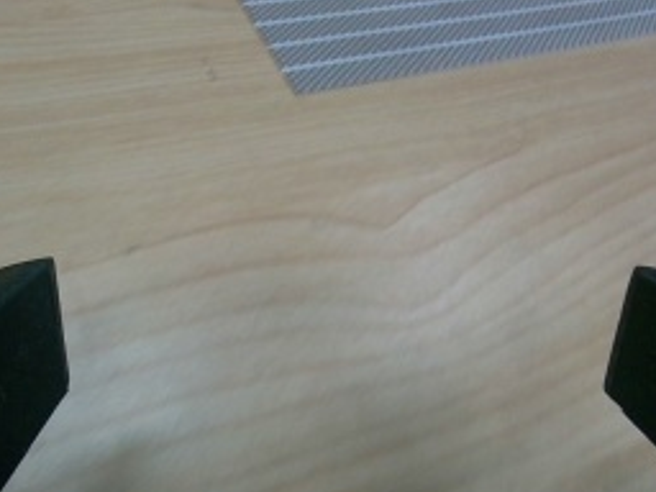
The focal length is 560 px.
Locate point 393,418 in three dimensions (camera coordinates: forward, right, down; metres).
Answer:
(0.123, 0.014, 0.038)

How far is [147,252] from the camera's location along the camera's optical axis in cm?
13.6

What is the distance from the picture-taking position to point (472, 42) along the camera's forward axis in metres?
0.212

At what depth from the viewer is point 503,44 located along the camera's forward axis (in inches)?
8.44

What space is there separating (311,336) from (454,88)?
0.109m

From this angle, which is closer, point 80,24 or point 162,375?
point 162,375

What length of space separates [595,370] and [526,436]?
0.090 ft

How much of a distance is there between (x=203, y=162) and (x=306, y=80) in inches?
1.96

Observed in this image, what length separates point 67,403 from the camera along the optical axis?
11.1 cm

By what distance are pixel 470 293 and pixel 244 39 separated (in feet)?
0.376

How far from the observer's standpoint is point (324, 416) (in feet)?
0.395

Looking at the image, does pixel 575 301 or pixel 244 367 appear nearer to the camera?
pixel 244 367

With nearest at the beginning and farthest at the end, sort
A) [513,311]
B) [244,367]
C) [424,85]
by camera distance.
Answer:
[244,367] → [513,311] → [424,85]

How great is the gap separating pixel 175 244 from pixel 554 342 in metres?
0.098

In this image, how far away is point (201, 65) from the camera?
0.591 feet

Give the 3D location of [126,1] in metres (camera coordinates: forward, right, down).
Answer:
(0.193, -0.071, -0.086)

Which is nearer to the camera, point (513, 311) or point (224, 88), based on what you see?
point (513, 311)

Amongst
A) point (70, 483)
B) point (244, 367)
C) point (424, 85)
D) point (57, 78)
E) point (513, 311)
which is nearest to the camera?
point (70, 483)

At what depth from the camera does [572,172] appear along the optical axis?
0.179 meters

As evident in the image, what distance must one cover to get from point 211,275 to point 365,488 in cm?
6.0

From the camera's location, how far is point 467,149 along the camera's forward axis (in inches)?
6.98

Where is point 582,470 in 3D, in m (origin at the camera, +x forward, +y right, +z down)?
(0.124, 0.055, 0.049)

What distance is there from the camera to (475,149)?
0.178 metres
